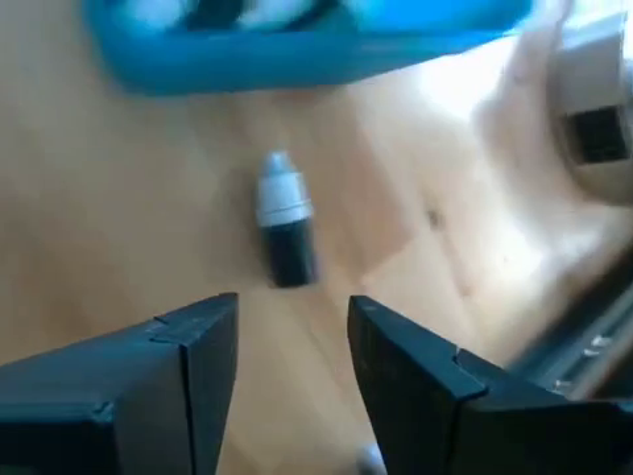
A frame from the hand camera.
Q: In its own camera frame, must the tool tip rise or drop to point straight at the grey cap?
A: up
Q: How far is it, along the gripper's heading, from the fingertips to the grey cap?
A: roughly 6.7 centimetres
Q: How far left or right should I steer the arm to line up with the grey cap?
A: left by 0.1 centimetres
